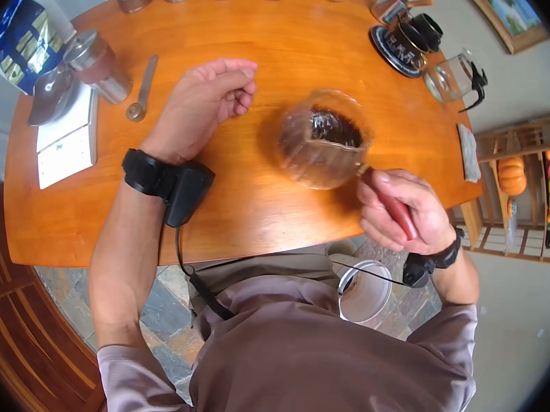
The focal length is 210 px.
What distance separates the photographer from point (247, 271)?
0.462m

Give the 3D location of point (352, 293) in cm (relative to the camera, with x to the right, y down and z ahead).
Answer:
(41.6, 47.2, 101.7)

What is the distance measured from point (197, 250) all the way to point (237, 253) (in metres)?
0.049

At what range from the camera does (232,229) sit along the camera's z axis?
10.00 inches

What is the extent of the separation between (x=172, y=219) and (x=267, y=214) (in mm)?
116

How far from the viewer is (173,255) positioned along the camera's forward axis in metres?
0.233

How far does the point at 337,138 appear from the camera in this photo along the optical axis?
0.237 metres

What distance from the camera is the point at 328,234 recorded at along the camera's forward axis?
0.913 feet

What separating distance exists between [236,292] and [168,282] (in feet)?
2.381

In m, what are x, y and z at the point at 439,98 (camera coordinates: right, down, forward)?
(0.391, -0.247, 0.335)

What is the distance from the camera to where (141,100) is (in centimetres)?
22.0

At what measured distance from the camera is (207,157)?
0.246m

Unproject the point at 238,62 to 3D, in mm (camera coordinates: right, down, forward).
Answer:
(-41, -167, 202)

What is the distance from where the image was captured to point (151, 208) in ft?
0.623

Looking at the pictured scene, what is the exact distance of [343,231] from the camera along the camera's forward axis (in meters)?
0.285
